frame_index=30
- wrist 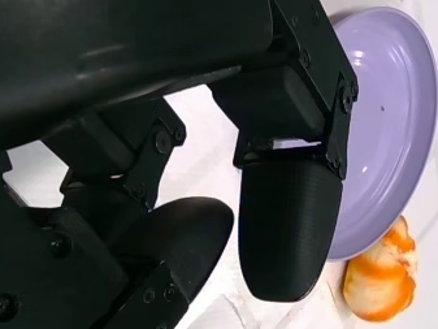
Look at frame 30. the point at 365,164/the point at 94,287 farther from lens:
point at 365,164
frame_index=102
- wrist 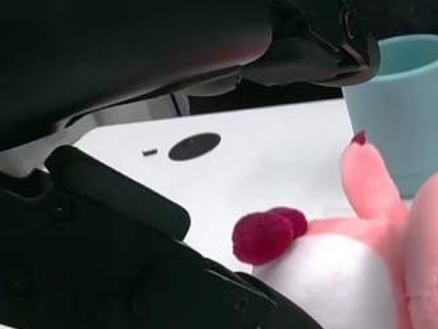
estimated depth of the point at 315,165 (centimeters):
40.6
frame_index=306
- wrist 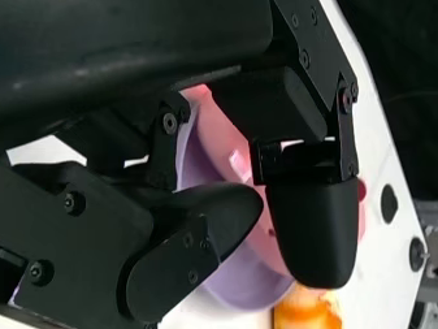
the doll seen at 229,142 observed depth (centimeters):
38.8
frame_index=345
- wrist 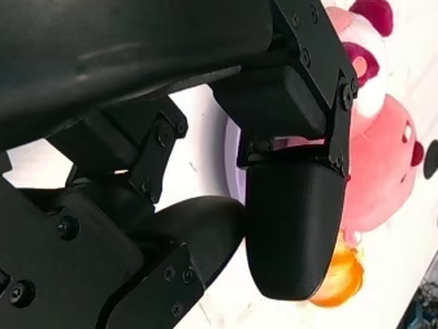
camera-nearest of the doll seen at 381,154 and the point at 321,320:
doll seen at 381,154
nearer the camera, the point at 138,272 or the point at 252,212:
point at 138,272
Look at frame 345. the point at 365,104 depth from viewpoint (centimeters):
34.6
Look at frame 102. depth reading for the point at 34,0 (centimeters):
6.5
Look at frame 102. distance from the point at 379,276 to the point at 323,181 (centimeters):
21.4
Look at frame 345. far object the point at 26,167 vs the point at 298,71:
point at 26,167
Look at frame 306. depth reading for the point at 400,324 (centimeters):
75.2
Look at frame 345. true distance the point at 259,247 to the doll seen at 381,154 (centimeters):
26.0
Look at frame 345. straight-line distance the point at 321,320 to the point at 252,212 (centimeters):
47.3
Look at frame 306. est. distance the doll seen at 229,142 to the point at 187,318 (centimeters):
14.0
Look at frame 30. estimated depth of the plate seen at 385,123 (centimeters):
42.8
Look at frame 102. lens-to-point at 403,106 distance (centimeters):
30.0
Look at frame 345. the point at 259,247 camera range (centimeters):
12.8
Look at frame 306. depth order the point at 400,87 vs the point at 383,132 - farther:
point at 400,87
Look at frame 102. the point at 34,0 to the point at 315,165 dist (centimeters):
35.5
